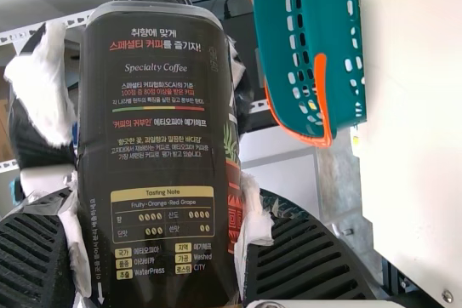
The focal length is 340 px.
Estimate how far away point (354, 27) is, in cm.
42.1
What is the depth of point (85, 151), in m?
0.102
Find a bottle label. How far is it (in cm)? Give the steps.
Position in the image: (160, 161)
Edge pixels: (78, 159), (237, 156)
Apparent size = √((237 − 78)² + (159 − 156)²) = 159 px
Real size ≈ 5.0 cm
Depth = focal length × real size / apparent size = 340 × 5.0 / 159 = 10.7 cm
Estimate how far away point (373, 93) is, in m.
0.434
